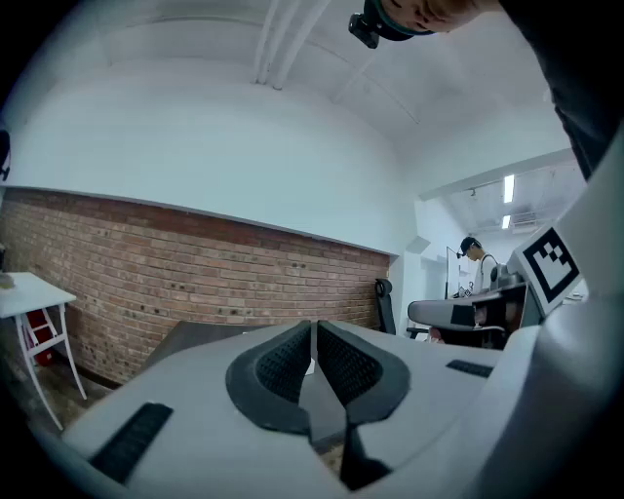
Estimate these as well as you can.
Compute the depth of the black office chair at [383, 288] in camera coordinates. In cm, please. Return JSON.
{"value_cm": 115.3}

